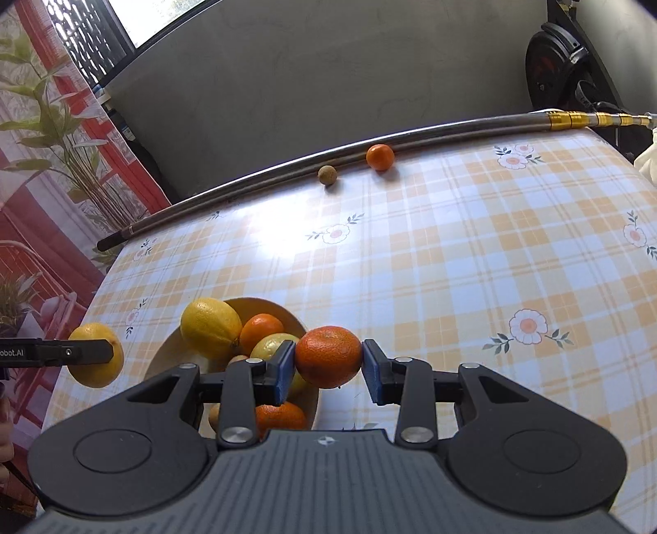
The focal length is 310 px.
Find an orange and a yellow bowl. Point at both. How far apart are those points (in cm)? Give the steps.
Orange: pixel (329, 353), depth ≈ 13.0 cm
Yellow bowl: pixel (174, 351), depth ≈ 28.3 cm
Gap across the image ≈ 16.5 cm
Depth gap = 28.3 - 13.0 = 15.3 cm
Distance = √(gap across the image² + depth gap²) = √(16.5² + 15.3²) = 22.5 cm
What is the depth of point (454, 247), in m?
0.27
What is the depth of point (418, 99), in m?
1.20
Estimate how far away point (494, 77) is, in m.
1.02
